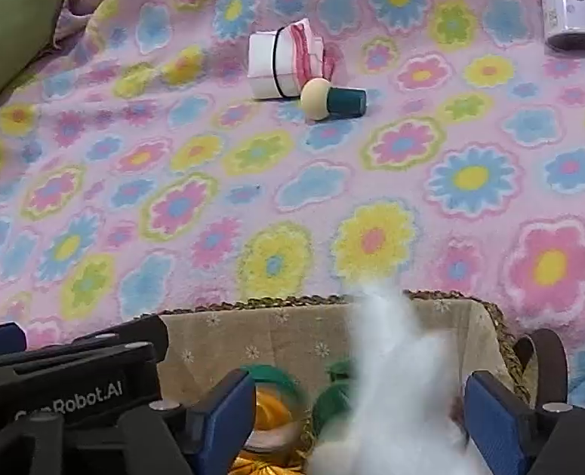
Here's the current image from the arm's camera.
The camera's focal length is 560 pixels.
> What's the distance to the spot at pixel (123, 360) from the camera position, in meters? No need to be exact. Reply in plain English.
The spot at pixel (123, 360) lies at roughly 0.14 meters from the camera.
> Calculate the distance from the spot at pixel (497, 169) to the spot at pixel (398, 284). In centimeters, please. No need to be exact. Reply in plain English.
Measured in 3D, the distance from the spot at pixel (497, 169) to the spot at pixel (398, 284) is 12 centimeters.
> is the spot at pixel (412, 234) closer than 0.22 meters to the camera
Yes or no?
No
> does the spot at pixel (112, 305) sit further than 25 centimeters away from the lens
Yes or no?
Yes
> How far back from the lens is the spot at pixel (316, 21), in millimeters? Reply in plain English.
The spot at pixel (316, 21) is at a depth of 585 millimeters.
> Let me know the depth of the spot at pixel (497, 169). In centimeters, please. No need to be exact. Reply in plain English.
From the viewpoint of this photo, the spot at pixel (497, 169) is 37 centimeters away.
